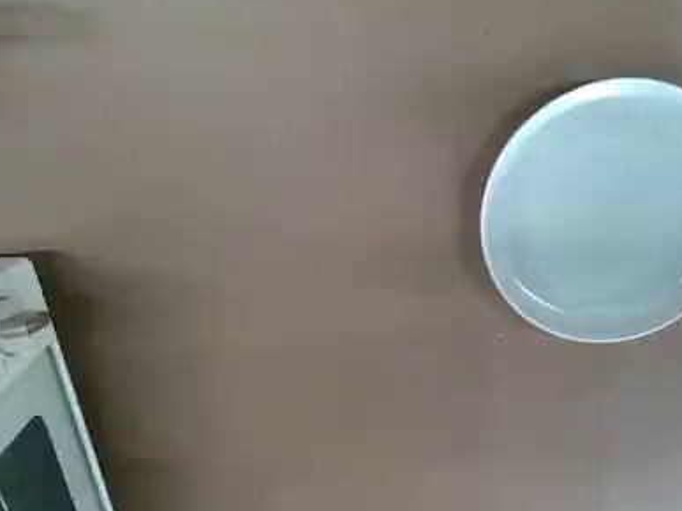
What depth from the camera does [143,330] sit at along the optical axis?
20.83 inches

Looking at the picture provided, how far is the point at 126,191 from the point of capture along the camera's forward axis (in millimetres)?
499

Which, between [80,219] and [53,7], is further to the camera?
[80,219]

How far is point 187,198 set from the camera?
497 millimetres

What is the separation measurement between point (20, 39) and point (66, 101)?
4.5cm

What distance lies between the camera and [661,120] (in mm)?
450

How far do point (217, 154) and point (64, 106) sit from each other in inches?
4.13

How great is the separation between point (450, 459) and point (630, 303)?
0.623ft

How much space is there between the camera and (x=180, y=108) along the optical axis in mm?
480

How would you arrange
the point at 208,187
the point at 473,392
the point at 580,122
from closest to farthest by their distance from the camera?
the point at 580,122
the point at 208,187
the point at 473,392

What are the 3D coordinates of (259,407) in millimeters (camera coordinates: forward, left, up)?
(543, 64, -122)

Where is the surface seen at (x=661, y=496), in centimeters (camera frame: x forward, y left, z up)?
(54.6, -27.4, -20.5)

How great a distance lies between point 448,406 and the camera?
0.532 m

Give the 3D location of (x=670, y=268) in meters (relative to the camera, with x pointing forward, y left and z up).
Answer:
(0.482, -0.241, -0.009)

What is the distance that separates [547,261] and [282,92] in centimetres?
21.8

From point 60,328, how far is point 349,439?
23.8 cm

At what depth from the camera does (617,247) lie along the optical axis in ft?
1.580

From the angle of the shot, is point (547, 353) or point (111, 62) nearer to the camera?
point (111, 62)

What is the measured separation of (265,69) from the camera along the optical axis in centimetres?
46.9

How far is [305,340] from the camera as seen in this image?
52.3 cm

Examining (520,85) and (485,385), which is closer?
(520,85)

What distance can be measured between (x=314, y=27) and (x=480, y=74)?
11.2 cm

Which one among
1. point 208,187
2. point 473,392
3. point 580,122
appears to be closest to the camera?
point 580,122
